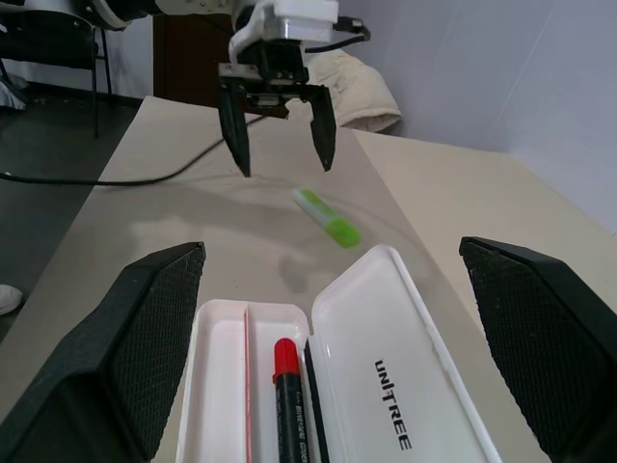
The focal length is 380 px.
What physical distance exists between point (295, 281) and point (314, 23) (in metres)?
0.212

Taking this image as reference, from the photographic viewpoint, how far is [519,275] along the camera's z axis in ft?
0.252

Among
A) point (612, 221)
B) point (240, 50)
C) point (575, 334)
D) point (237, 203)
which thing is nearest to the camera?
point (575, 334)

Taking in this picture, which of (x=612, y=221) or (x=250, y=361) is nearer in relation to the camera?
(x=250, y=361)

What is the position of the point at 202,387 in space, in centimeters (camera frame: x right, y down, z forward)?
(-6.7, 10.4, 25.2)

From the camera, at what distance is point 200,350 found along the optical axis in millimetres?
272

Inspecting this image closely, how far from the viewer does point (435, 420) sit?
176 mm

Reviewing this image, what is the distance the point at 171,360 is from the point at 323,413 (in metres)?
0.196

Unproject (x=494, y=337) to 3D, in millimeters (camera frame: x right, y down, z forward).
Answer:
(43, 24, 85)

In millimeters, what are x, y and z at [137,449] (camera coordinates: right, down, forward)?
(-28, 37, 64)

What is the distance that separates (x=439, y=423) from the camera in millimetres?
174

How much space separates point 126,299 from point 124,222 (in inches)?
12.93

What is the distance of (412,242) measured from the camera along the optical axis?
1.468 feet

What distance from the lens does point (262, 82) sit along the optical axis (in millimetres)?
276

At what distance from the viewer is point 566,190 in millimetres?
714

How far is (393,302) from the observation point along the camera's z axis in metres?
0.226

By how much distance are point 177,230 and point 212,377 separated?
0.162m

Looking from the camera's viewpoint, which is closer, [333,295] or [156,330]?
[156,330]

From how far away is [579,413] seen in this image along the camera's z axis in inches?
2.40

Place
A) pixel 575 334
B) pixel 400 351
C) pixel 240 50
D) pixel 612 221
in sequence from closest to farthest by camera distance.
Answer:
pixel 575 334, pixel 400 351, pixel 240 50, pixel 612 221

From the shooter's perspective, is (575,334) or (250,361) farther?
(250,361)

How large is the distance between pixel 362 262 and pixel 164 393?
0.200m

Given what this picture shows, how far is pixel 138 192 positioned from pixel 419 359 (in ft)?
1.090
